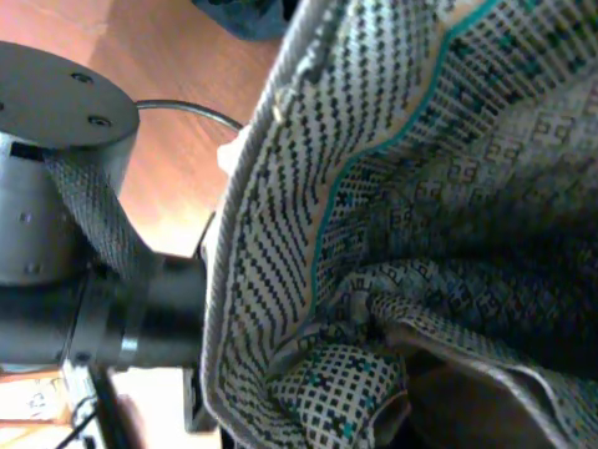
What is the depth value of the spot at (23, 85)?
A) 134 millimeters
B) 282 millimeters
A) 134 millimeters
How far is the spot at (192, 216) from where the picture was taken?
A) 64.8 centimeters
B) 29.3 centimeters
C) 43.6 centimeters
C) 43.6 centimeters
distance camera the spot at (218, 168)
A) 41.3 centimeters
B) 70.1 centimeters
A) 41.3 centimeters
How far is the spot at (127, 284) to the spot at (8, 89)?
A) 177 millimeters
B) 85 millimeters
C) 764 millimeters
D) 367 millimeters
B) 85 millimeters
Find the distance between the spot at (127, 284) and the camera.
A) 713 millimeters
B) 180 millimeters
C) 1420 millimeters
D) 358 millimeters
B) 180 millimeters
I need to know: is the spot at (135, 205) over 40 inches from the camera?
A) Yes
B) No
B) No
